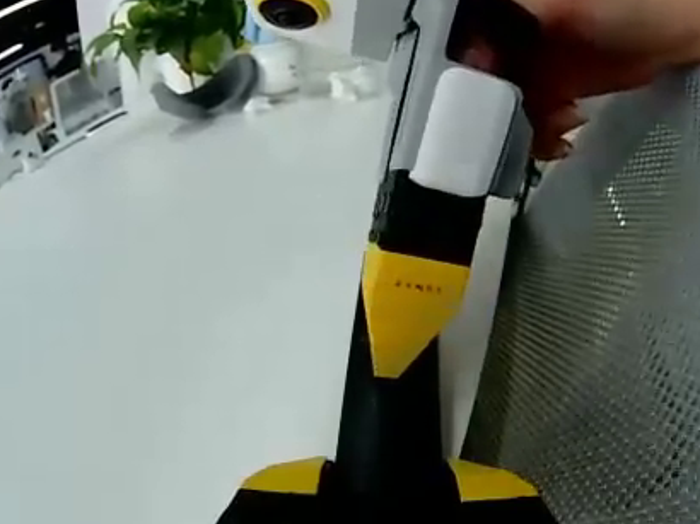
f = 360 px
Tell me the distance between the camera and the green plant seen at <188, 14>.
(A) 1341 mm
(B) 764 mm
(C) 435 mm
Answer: C
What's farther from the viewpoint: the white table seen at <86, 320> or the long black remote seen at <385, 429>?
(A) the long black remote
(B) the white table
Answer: B
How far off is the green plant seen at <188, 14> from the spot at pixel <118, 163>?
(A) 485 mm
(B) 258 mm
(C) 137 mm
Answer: B
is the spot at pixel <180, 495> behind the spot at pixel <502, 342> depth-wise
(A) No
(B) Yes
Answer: A
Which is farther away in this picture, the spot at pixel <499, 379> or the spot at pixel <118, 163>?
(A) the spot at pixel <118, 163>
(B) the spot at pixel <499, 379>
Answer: A
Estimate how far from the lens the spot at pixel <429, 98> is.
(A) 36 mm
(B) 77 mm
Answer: B
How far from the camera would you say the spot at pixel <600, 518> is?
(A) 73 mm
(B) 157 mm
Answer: A
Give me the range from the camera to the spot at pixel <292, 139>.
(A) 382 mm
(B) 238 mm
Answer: A
